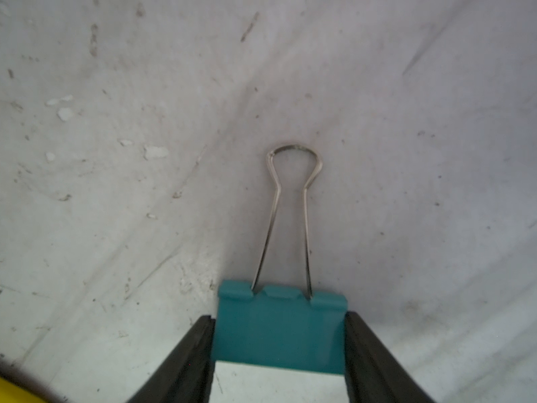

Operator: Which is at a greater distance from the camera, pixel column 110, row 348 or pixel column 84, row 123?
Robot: pixel column 110, row 348
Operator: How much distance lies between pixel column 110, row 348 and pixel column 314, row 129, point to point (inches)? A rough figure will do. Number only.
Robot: 5
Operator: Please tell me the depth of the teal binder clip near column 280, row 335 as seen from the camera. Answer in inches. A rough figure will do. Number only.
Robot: 3
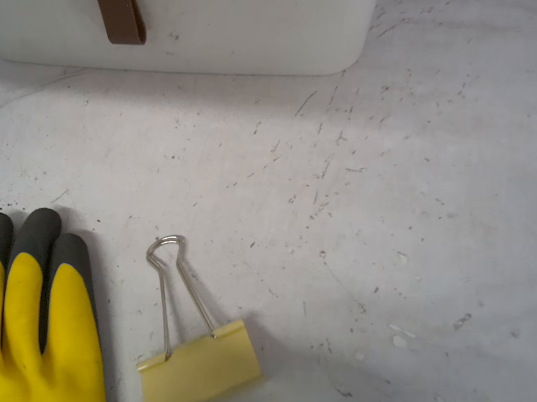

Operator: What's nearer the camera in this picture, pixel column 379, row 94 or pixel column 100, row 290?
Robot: pixel column 100, row 290
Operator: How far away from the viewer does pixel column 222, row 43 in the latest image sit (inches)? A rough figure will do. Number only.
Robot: 8
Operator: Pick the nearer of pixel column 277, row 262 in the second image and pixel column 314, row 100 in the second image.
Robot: pixel column 277, row 262 in the second image
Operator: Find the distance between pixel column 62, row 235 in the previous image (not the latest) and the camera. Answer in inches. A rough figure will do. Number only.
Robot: 4
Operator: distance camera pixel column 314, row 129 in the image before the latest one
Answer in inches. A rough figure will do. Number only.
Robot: 3
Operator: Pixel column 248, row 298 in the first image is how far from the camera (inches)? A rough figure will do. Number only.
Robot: 4
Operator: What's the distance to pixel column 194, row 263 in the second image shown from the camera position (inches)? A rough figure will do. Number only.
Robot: 7
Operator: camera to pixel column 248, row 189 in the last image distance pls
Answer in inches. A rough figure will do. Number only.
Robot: 8
